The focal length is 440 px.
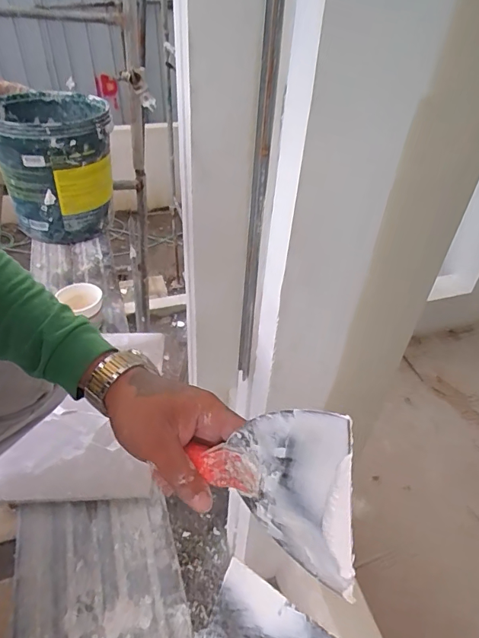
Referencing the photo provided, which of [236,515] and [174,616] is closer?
[174,616]

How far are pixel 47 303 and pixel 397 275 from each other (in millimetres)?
869

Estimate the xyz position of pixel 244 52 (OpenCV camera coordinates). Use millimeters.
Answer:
(14, -705, 1119)

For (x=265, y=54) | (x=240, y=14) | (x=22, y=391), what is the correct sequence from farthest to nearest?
(x=240, y=14), (x=265, y=54), (x=22, y=391)

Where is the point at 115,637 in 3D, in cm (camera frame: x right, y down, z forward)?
(-14.9, 38.1, 54.1)

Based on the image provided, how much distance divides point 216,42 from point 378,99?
71.6 centimetres

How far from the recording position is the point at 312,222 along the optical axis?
1044 millimetres

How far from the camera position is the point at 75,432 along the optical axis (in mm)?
737

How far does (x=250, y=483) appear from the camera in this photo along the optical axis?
0.327 metres

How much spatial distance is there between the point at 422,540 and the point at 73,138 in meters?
2.186

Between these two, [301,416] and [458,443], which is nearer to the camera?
[301,416]

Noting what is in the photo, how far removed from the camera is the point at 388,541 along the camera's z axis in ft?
6.964

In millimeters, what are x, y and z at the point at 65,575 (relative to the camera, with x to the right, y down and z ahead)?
(-225, 332, 579)

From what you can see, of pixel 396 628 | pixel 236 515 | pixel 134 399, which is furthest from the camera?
pixel 236 515

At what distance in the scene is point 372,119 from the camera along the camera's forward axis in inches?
29.93

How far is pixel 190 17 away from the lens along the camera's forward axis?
1252 millimetres

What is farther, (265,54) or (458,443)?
(458,443)

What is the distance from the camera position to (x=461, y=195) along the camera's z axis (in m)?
0.805

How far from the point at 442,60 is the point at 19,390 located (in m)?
0.645

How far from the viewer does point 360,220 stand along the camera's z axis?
38.59 inches

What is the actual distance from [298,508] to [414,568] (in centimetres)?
186.2

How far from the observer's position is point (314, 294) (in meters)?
1.205

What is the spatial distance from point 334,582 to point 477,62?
1.952 ft
